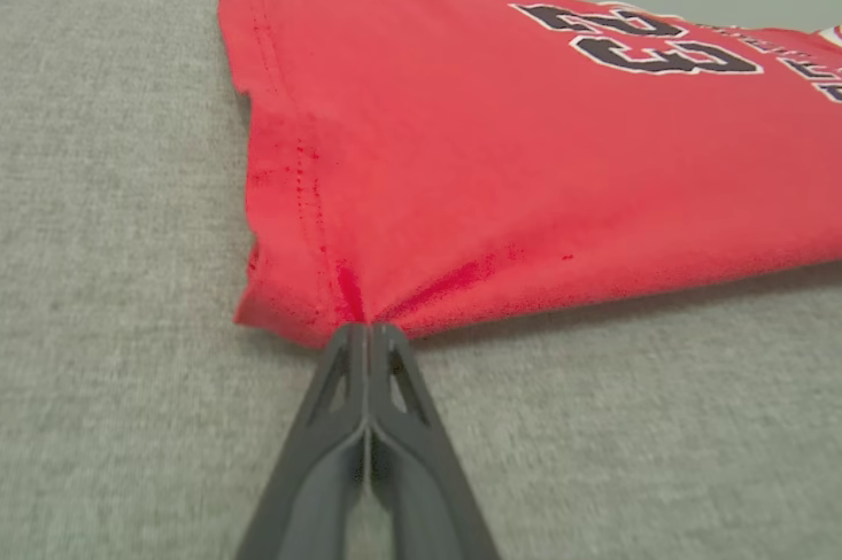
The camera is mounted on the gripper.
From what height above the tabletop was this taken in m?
0.095 m
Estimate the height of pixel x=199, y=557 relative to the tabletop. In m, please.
0.000 m
